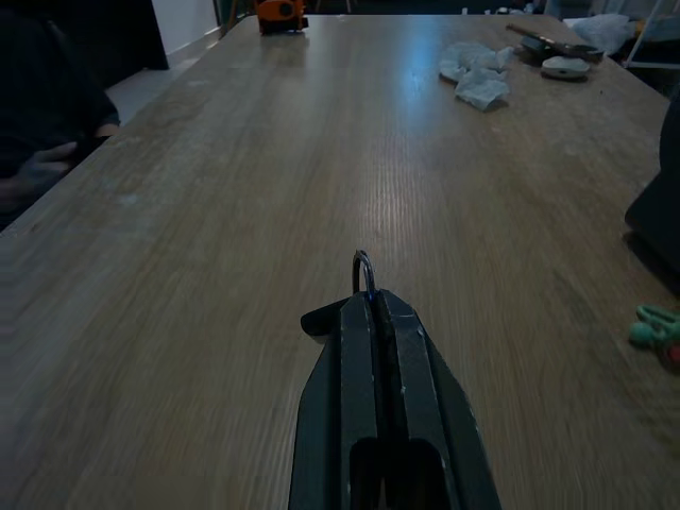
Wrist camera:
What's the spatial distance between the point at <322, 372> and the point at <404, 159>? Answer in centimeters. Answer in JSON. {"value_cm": 36}
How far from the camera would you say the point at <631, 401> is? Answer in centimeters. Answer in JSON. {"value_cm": 21}
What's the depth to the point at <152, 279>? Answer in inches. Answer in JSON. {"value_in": 11}
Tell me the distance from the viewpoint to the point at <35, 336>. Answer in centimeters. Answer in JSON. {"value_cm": 25}
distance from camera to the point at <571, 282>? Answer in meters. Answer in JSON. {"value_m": 0.28}
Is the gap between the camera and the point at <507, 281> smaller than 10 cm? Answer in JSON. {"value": false}
